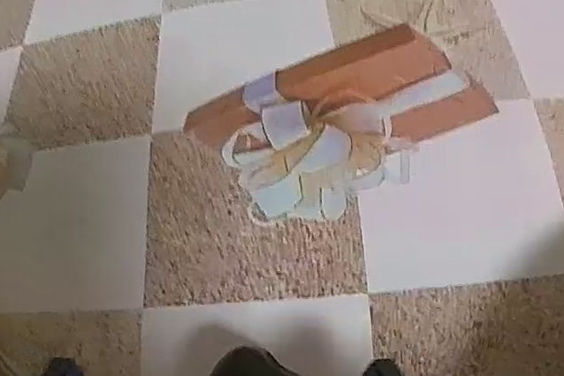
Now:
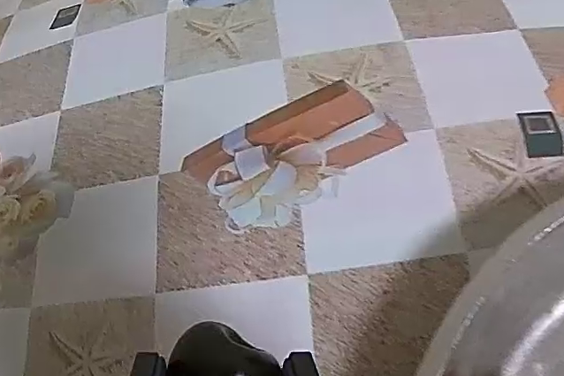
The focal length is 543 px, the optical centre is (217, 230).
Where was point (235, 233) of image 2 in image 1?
[262, 225]
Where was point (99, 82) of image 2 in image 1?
[76, 15]
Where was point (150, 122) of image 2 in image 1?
[141, 62]
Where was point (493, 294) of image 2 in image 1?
out of view
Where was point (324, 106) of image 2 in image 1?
[385, 55]
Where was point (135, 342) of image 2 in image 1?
out of view
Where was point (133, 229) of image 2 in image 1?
[113, 210]
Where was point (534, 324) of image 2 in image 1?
out of view
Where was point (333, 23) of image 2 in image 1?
out of view
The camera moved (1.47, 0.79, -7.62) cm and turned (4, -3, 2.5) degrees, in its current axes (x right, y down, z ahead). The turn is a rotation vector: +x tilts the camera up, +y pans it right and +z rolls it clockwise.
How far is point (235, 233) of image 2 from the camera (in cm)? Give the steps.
Match in image 1: (262, 225)
Lens distortion: small
Without the rotation = (262, 225) rotated by (-4, 3, -2.5) degrees = (291, 260)
Parallax in x = 291 - 235 = 56 px
Pixels from centre = 291 - 217 = 74 px
Depth = (focal length * move right - pixels from centre * move ahead) / parallax = (543 * 1.47 - 74 * (-7.62)) / 56 = (798.21 - (-563.88)) / 56 = 1362.09 / 56 = 24.3 cm
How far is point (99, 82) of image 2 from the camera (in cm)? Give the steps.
Match in image 1: (76, 15)
Lens distortion: too large to triangulate
Estimated depth ≈ 31.5 cm
